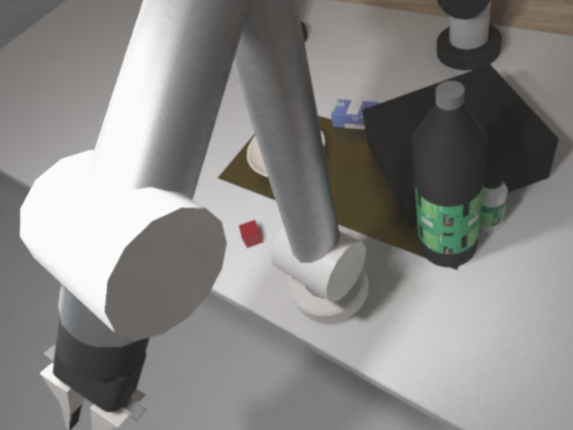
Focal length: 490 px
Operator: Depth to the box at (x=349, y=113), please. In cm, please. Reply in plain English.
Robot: 94.7 cm or so.
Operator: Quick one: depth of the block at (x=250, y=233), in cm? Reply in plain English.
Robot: 83.9 cm, roughly.
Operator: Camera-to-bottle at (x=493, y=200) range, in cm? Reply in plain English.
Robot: It's about 70.1 cm away.
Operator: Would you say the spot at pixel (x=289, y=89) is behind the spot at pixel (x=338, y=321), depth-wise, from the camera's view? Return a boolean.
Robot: False
